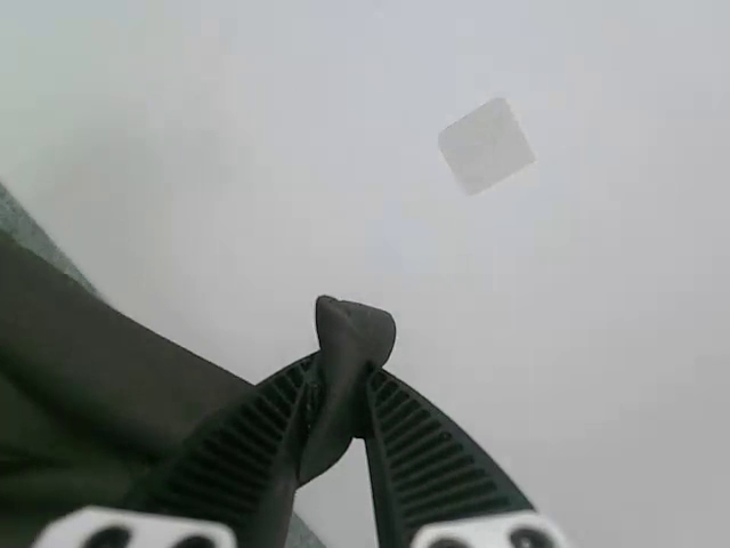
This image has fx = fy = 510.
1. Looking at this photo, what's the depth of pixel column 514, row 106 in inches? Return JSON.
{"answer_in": 15.9}
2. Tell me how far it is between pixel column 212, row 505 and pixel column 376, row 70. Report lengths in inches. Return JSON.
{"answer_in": 15.0}
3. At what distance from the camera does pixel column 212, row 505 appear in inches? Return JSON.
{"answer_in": 3.2}
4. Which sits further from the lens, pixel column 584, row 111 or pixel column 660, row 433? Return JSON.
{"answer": "pixel column 660, row 433"}
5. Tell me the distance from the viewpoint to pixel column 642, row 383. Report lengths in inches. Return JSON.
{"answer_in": 18.0}
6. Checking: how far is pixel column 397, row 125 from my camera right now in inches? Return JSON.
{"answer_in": 16.5}
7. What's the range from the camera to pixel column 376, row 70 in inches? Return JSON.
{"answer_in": 16.0}
